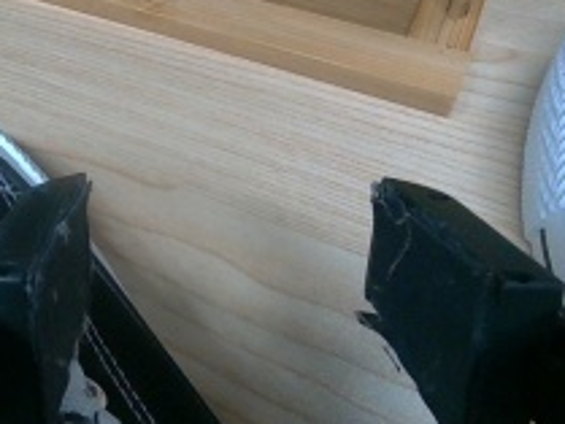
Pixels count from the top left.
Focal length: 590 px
range to the surface at column 485, row 20:
22.6 cm
dist the surface at column 482, row 17 to the surface at column 382, row 122:
6.3 cm
the surface at column 77, row 68 to the surface at column 485, row 20 straight line:
14.8 cm
spatial distance the surface at column 436, row 6 to the surface at column 544, row 66:
4.1 cm
the surface at column 544, row 66 observed depth:
21.6 cm
sensor-to-surface at column 382, row 122 distance:
19.9 cm
